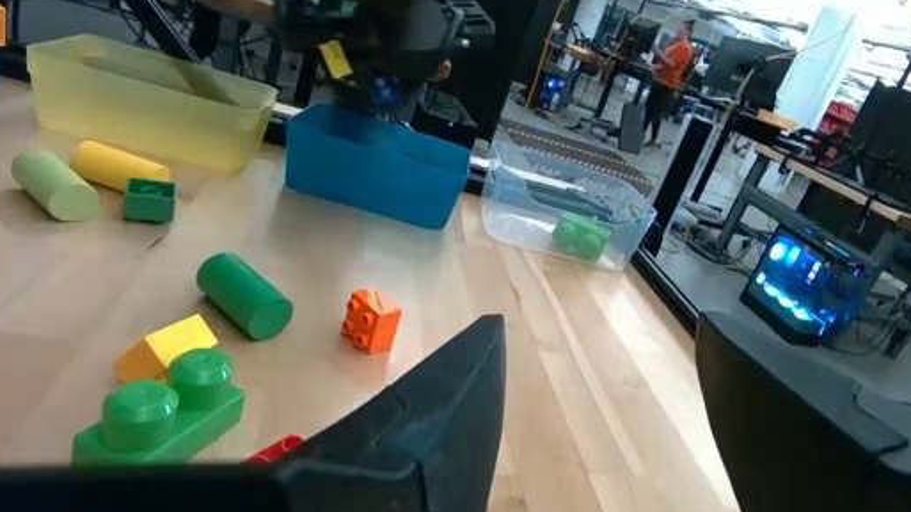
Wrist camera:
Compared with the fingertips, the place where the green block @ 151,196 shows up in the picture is higher.
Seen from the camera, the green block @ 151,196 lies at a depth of 42.2 cm.
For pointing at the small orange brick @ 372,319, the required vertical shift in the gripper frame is down.
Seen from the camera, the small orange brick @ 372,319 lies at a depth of 37.5 cm.
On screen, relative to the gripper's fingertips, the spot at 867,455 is lower.
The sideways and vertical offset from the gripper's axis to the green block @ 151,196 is 29.8 cm left and 6.1 cm down.
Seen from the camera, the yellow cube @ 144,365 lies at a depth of 27.7 cm.
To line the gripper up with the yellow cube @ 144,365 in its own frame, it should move 20.2 cm left and 9.7 cm down.
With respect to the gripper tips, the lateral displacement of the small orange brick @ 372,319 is 12.0 cm left.
